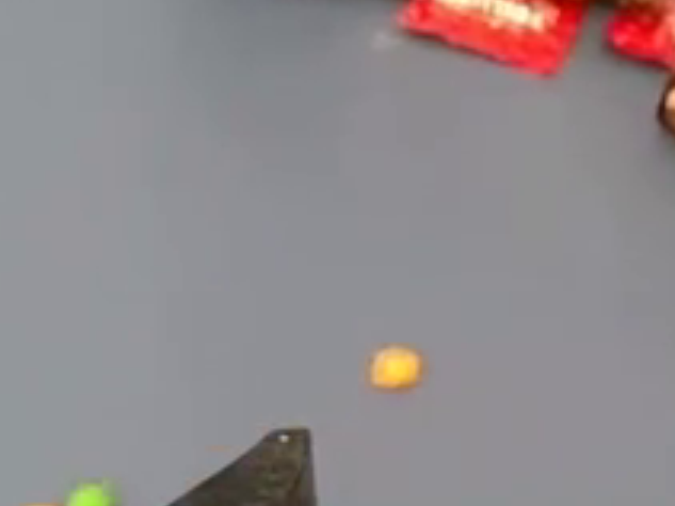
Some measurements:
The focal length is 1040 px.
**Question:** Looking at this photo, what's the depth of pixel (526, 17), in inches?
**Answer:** ~20.9 inches.

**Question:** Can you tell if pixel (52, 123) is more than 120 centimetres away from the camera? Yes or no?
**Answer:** No.

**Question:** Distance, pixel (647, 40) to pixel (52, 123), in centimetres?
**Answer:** ~29.3 centimetres.

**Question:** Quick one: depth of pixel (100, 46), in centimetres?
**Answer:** ~52.0 centimetres.

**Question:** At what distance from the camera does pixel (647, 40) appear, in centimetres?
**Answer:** ~52.4 centimetres.

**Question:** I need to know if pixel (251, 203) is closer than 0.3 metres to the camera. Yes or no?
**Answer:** No.

